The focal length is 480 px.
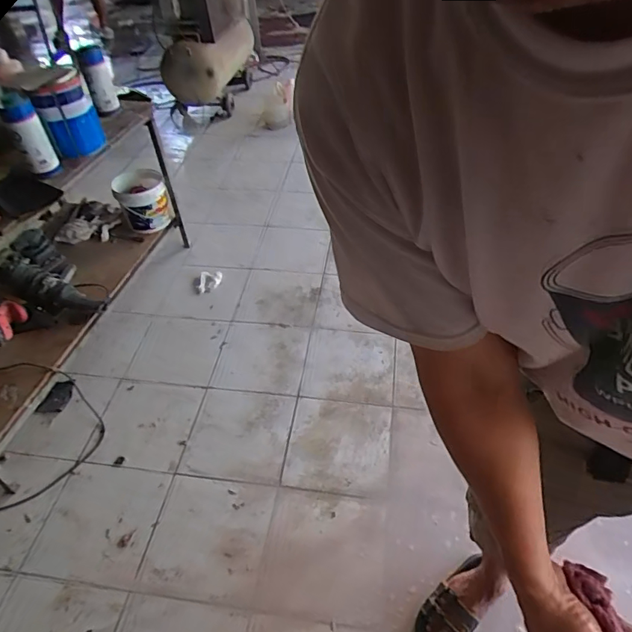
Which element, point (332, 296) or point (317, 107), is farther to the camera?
point (332, 296)

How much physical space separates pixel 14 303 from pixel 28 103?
661mm

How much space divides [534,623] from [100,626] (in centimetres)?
101.5

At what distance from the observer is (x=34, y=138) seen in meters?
1.382

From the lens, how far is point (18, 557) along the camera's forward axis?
117.6 cm

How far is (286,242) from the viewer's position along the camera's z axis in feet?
7.441

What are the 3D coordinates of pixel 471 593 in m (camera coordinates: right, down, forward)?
(0.337, 0.602, 1.032)

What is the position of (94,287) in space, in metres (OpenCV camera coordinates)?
(-0.794, -0.103, 1.709)

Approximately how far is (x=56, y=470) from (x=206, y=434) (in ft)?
1.378

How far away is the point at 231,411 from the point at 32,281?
34.27 inches

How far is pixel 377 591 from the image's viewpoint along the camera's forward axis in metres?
1.089

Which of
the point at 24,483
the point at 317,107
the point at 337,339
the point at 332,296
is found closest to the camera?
the point at 317,107

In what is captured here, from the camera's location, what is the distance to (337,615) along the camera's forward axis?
106.5cm

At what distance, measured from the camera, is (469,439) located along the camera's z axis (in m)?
0.428

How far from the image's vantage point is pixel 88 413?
152.4cm

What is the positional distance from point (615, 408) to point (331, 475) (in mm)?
1058

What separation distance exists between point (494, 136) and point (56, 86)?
5.003 feet

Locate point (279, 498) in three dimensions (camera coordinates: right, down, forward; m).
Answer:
(-0.097, 0.486, 1.266)

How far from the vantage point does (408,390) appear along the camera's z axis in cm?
147.9

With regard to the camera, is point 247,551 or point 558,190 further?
point 247,551

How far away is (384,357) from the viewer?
1590mm

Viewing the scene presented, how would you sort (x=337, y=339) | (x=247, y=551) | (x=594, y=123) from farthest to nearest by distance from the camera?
(x=337, y=339), (x=247, y=551), (x=594, y=123)
